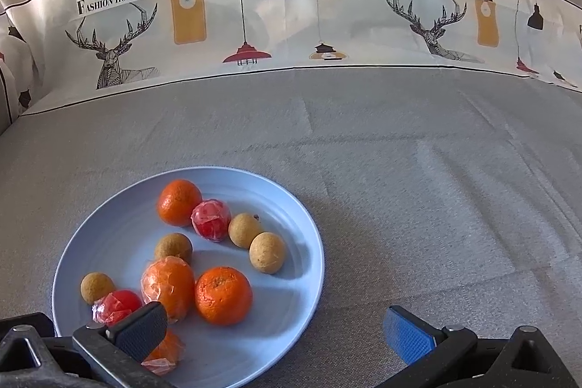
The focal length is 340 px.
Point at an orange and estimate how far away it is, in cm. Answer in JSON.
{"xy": [223, 291], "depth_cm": 20.0}
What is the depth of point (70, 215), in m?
0.300
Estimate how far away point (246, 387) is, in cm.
18.7
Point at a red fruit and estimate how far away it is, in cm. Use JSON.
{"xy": [210, 215], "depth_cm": 24.7}
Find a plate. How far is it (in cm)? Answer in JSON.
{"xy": [116, 241], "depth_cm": 26.2}
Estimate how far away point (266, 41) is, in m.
0.539
